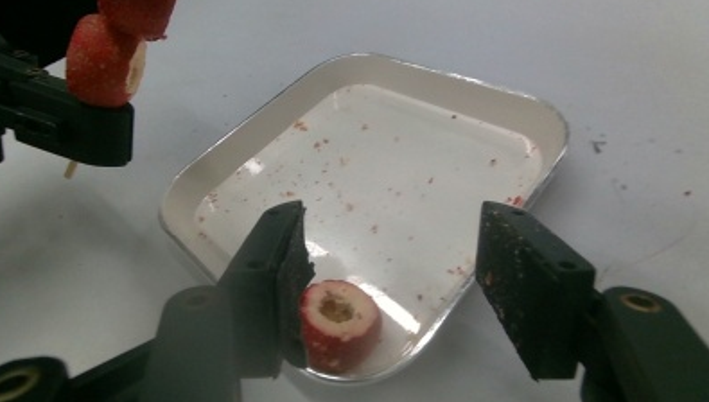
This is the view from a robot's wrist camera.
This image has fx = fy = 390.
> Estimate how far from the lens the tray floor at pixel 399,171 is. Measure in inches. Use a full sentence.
In camera coordinates, the tray floor at pixel 399,171 has a depth of 7.3 inches.
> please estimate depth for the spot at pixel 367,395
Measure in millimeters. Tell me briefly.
The depth of the spot at pixel 367,395 is 129 millimeters.
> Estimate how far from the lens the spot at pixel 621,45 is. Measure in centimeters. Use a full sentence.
The camera is separated from the spot at pixel 621,45 by 21.2 centimeters.
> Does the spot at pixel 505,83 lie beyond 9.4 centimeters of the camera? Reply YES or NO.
YES
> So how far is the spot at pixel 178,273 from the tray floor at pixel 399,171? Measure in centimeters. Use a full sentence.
The estimated distance from the tray floor at pixel 399,171 to the spot at pixel 178,273 is 11.4 centimeters.
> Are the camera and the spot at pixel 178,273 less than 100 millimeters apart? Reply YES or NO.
NO
